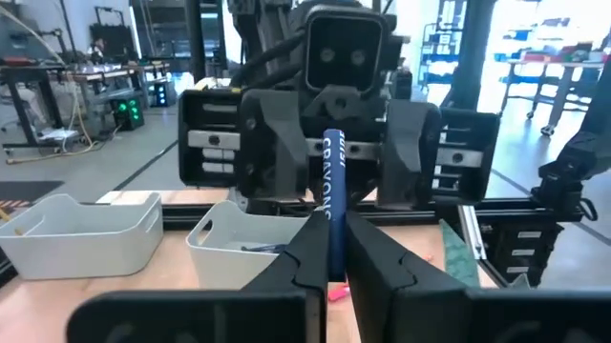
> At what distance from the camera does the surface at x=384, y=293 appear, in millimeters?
64
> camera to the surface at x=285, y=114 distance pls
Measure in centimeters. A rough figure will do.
16
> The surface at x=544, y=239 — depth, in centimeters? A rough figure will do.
61
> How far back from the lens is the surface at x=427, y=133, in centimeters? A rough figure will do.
16
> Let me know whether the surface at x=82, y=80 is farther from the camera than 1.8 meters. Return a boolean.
True
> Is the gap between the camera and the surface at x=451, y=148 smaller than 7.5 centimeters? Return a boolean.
False
